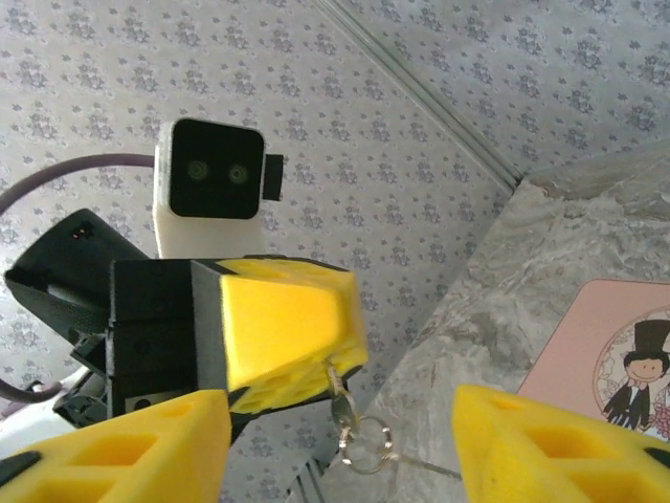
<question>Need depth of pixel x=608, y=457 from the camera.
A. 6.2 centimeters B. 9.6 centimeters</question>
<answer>A. 6.2 centimeters</answer>
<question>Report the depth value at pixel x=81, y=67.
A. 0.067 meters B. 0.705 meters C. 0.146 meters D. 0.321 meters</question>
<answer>B. 0.705 meters</answer>
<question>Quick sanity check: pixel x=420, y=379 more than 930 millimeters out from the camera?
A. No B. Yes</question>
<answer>A. No</answer>
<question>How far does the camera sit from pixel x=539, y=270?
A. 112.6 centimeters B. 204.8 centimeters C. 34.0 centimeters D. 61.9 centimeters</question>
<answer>D. 61.9 centimeters</answer>
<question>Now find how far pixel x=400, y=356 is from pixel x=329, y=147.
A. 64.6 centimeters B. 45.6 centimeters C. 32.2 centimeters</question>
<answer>B. 45.6 centimeters</answer>
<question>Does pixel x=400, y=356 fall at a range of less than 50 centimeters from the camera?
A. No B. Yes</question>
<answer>A. No</answer>
